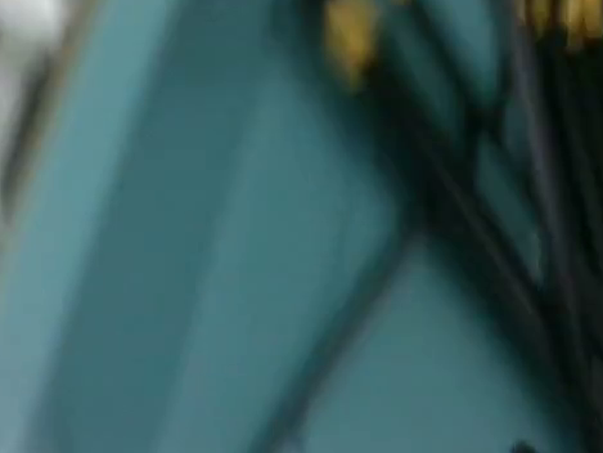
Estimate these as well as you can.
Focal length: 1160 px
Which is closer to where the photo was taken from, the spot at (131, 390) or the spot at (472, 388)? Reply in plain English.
Comparing the spot at (131, 390) and the spot at (472, 388), the smaller distance from the camera belongs to the spot at (131, 390).

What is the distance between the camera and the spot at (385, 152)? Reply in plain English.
From the viewpoint of this photo, the spot at (385, 152) is 0.358 metres away.

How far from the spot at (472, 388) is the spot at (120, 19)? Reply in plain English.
The actual distance between the spot at (120, 19) and the spot at (472, 388) is close to 0.144 metres.

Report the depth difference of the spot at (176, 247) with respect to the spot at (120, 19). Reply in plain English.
Seen from the camera, the spot at (176, 247) lies further off than the spot at (120, 19) by about 0.044 metres.

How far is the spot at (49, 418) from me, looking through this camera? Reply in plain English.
The spot at (49, 418) appears at a camera distance of 0.219 metres.

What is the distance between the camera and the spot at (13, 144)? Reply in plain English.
Relative to the camera, the spot at (13, 144) sits at a depth of 0.317 metres.

